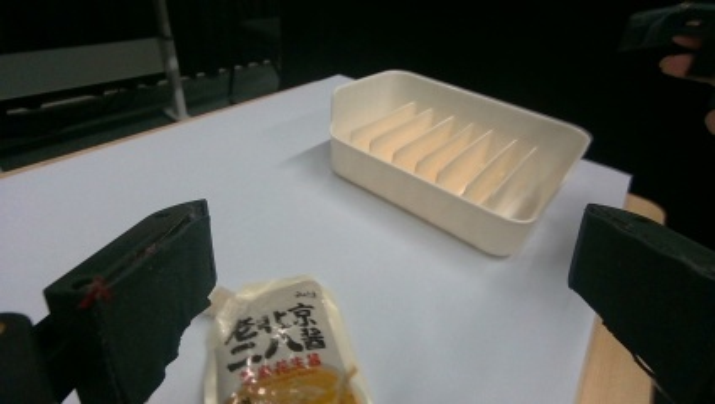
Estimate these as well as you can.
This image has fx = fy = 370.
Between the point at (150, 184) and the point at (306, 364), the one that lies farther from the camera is the point at (150, 184).
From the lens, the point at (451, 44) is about 0.946 m away.
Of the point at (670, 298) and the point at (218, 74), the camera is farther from the point at (218, 74).
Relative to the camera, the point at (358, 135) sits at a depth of 0.375 m.
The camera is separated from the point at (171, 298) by 0.069 m.
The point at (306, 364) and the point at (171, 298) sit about 0.165 m from each other.
